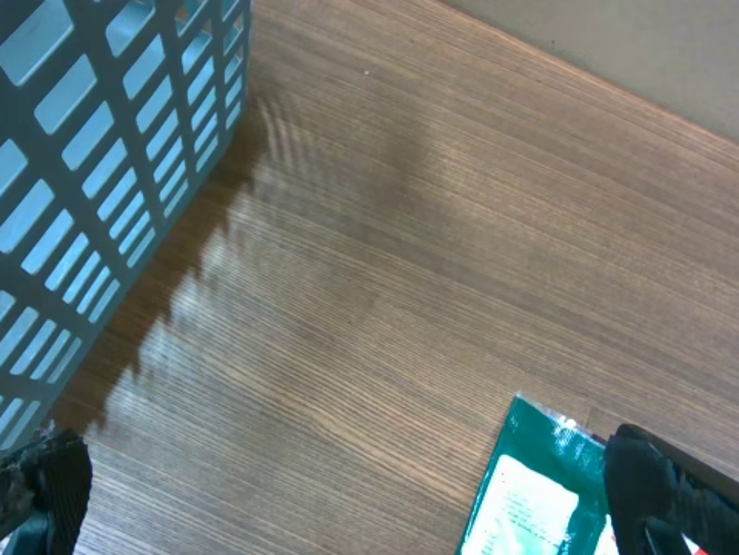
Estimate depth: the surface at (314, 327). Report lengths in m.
0.335
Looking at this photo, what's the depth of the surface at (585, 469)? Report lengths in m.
0.321
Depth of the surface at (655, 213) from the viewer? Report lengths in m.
0.410
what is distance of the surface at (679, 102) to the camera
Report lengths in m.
0.449
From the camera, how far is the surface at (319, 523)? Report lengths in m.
0.294
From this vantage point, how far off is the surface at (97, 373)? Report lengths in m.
0.304
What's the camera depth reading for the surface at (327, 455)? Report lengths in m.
0.308
